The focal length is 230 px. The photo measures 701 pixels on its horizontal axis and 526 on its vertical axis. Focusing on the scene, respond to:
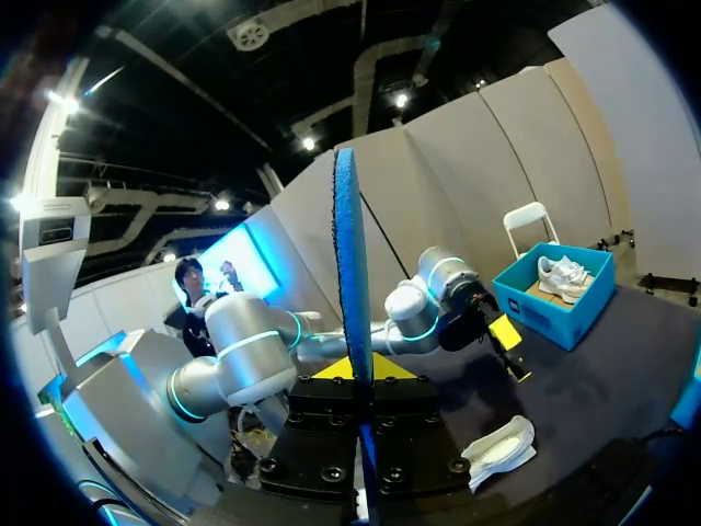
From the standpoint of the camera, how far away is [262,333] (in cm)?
33.9

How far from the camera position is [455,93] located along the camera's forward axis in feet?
11.620

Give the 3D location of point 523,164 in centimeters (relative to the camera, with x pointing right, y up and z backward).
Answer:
(141.0, 94.1, -156.1)

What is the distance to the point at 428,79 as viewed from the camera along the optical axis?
141.60 inches

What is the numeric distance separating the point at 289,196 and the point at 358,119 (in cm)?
346.7

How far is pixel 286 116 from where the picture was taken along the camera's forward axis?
3463 mm

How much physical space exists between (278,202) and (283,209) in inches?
3.31

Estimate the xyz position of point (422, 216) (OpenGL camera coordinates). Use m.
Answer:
(0.454, 0.430, -1.790)

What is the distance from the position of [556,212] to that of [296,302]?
8.461 feet

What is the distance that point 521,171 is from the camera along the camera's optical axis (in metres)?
1.588

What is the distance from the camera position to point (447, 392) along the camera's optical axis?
0.590m

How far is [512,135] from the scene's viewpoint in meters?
1.481

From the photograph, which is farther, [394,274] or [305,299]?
[305,299]

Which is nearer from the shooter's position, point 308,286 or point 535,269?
point 535,269

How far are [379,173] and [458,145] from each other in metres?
0.785

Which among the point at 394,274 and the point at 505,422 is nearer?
the point at 505,422

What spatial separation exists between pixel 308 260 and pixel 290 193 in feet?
2.008

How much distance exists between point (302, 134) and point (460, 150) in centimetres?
365.0

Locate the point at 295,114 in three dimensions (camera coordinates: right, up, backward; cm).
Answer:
(-134.4, 294.5, -350.8)

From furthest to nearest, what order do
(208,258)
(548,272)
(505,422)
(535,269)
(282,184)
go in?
(282,184)
(208,258)
(535,269)
(548,272)
(505,422)

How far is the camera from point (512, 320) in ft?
2.268

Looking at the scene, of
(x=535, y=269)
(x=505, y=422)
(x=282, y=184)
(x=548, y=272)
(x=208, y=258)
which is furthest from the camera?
(x=282, y=184)

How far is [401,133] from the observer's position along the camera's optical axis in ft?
5.717
